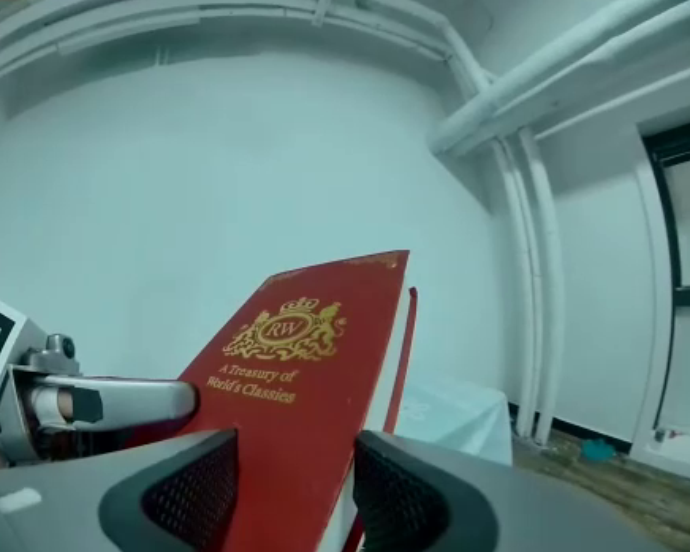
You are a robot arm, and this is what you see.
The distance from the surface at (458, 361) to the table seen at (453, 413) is 91.4 centimeters.
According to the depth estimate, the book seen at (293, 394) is 10.4 centimeters from the camera.
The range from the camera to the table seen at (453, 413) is 72.0 centimeters.
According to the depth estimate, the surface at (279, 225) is 112.9 centimeters from the camera.
